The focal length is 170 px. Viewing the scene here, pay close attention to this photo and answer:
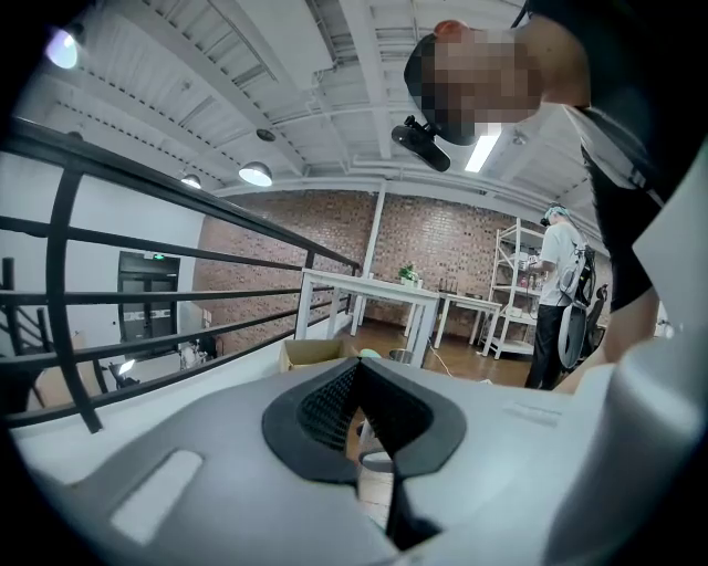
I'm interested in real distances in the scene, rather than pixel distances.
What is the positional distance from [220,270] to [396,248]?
4.584 metres

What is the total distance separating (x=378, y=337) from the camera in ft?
7.438

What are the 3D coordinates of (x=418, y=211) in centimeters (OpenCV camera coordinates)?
(113.2, -123.8, 279.9)

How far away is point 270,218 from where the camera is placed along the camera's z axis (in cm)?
352.6

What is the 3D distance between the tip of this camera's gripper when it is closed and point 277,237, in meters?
1.062

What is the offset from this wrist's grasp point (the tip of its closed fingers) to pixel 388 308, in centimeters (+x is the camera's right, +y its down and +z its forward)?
(56.5, 44.8, 274.6)

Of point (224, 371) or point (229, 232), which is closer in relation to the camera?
point (224, 371)

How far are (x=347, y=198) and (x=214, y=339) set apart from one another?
17.364 ft

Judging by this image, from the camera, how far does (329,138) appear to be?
225.8 centimetres

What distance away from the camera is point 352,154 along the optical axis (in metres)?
2.669

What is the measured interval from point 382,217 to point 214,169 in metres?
5.086

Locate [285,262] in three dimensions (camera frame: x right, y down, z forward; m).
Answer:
(-1.477, -0.374, 3.384)

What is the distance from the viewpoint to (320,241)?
3.227 metres

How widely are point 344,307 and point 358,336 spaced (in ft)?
2.941

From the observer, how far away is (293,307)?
3.325 metres

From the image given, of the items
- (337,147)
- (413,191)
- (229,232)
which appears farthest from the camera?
(229,232)

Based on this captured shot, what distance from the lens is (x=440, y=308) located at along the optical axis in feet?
8.544

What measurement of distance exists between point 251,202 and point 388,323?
4.366 metres

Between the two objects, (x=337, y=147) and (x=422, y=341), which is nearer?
(x=422, y=341)

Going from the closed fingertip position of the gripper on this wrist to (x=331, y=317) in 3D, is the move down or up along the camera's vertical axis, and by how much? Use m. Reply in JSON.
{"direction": "down", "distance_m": 0.313}

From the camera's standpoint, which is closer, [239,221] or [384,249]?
[239,221]

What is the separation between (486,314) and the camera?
96.20 inches

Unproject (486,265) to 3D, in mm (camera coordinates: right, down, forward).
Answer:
(2287, -252, 2511)

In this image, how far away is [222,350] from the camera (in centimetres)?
386.0

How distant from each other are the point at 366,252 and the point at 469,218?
1984mm

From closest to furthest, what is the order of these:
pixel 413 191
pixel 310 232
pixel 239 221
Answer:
1. pixel 239 221
2. pixel 413 191
3. pixel 310 232

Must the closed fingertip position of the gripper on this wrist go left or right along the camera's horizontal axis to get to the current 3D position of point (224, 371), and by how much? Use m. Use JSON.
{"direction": "left", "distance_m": 0.771}
